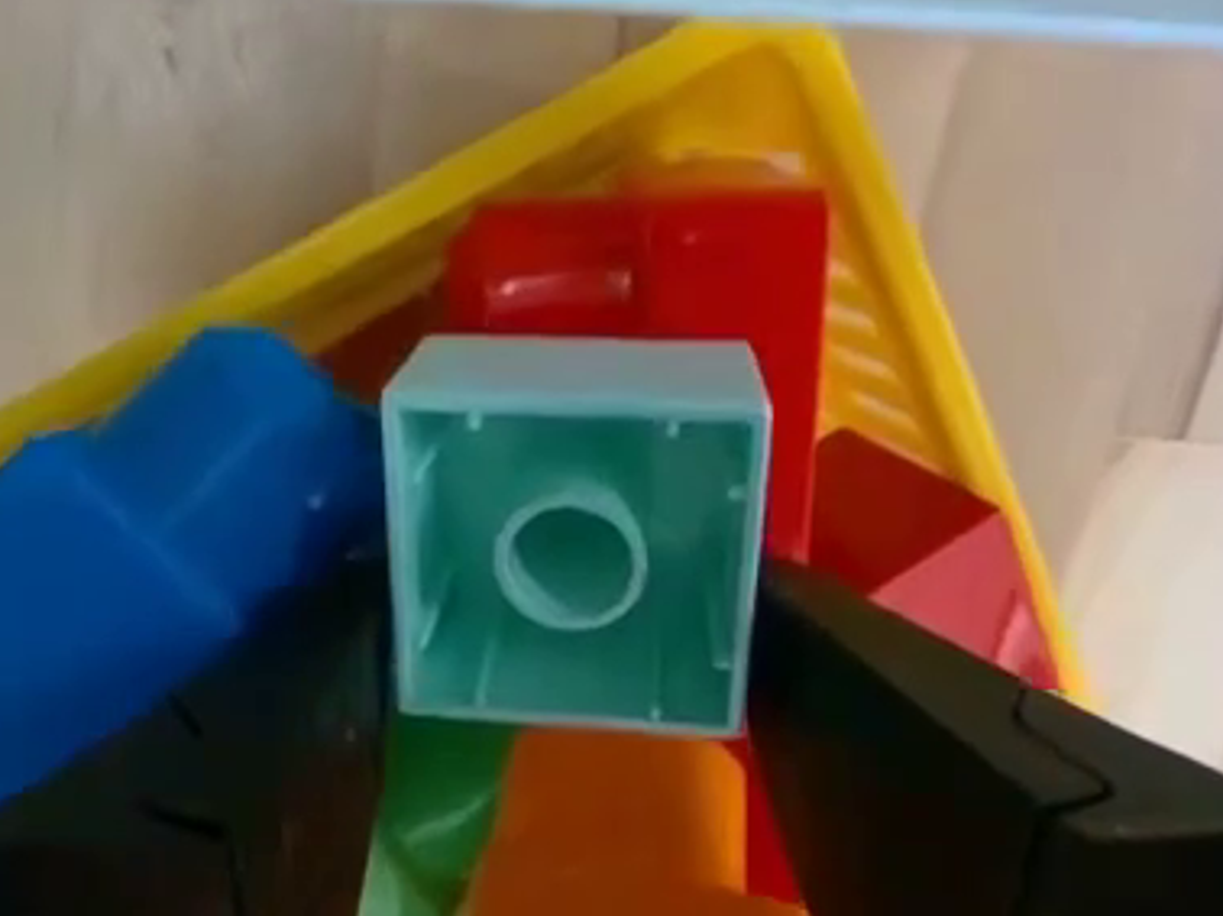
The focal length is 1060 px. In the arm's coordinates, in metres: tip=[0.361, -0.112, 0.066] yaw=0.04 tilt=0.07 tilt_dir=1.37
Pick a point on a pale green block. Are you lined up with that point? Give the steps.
Pale green block: pixel (577, 538)
Going straight down, the gripper lands at: (583, 616)
Error right in the image ≈ -0.001 m
Error up in the image ≈ 0.014 m
Image right, in the arm's axes = (cos(yaw), sin(yaw)) = (cos(0.04), sin(0.04)) = (0.999, 0.040)
Image up, in the arm's axes = (-sin(yaw), cos(yaw)) = (-0.040, 0.999)
Move = error right × image right + error up × image up = -0.001 × (0.999, 0.040) + 0.014 × (-0.040, 0.999) = (-0.002, 0.014) m
New position = tip + move = (0.361, -0.112) + (-0.002, 0.014) = (0.359, -0.098) m
Length of the move = √((-0.002)² + 0.014²) = 0.014 m
Lined up (within 0.02 m)? 0.014 < 0.02, so yes
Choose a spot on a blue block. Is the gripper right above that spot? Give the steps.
Blue block: pixel (53, 623)
Going straight down, the gripper lands at: (583, 616)
Error right in the image ≈ -0.046 m
Error up in the image ≈ 0.009 m
Image right, in the arm's axes = (cos(yaw), sin(yaw)) = (cos(0.04), sin(0.04)) = (0.999, 0.040)
Image up, in the arm's axes = (-sin(yaw), cos(yaw)) = (-0.040, 0.999)
Move = error right × image right + error up × image up = -0.046 × (0.999, 0.040) + 0.009 × (-0.040, 0.999) = (-0.046, 0.007) m
New position = tip + move = (0.361, -0.112) + (-0.046, 0.007) = (0.315, -0.105) m
Length of the move = √((-0.046)² + 0.007²) = 0.047 m
Lined up (within 0.02 m)? 0.047 ≥ 0.02, so no
